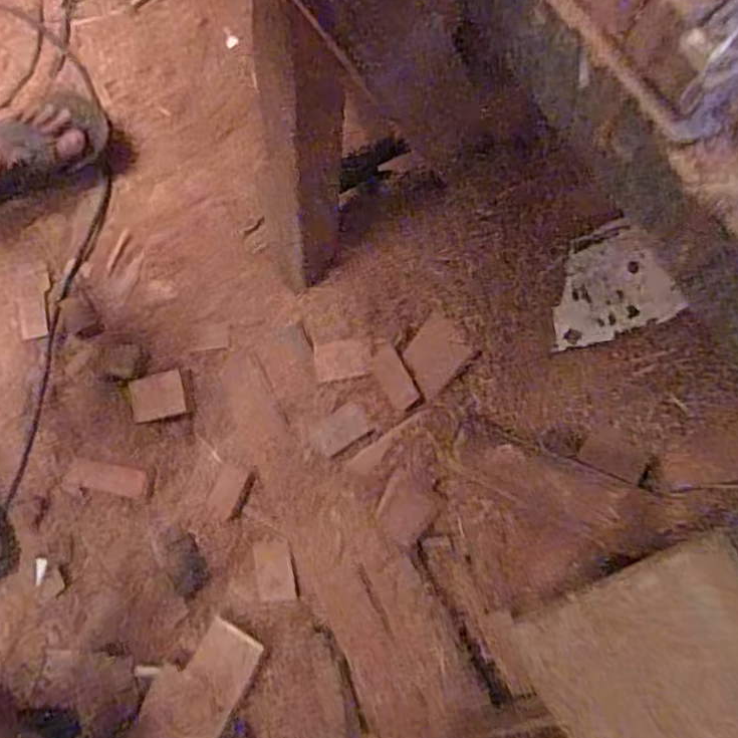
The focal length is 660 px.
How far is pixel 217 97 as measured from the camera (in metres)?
0.970

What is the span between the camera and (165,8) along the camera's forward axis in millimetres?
1009

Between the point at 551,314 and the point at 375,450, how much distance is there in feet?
0.735

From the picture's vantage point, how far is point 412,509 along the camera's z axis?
69.0 centimetres

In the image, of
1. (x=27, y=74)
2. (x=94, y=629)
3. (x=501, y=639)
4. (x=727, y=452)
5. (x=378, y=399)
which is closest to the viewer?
(x=727, y=452)

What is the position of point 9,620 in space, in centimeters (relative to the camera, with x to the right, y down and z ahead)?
(-44.5, 31.0, 80.4)

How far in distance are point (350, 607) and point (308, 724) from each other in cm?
14.3

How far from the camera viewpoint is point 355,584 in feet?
2.325

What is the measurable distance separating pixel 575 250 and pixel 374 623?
42.6cm

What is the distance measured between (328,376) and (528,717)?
1.249ft

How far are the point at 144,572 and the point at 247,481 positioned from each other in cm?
17.6

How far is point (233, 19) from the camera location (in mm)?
991

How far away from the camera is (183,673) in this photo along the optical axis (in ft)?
2.476

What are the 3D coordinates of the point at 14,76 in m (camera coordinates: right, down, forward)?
(-0.539, -0.444, 0.977)

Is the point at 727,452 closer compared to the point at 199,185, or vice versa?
the point at 727,452

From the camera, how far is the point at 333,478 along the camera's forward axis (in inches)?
27.73

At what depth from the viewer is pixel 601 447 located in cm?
60.1

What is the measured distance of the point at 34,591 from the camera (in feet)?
2.635

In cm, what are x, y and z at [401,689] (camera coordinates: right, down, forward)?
(3.2, 32.5, 67.8)

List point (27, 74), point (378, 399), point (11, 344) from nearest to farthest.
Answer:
1. point (378, 399)
2. point (11, 344)
3. point (27, 74)

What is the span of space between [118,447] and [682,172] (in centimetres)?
74.9

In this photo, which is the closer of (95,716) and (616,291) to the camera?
(616,291)
